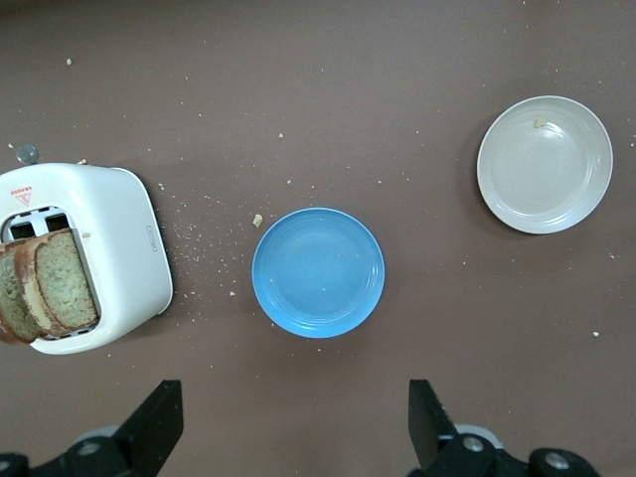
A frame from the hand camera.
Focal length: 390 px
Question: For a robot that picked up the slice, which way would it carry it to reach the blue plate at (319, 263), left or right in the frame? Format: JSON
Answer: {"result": "right"}

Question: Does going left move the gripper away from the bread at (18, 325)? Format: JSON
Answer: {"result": false}

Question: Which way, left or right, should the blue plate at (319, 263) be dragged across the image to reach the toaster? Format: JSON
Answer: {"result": "left"}

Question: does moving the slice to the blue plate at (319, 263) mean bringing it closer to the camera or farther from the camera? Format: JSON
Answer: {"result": "farther"}

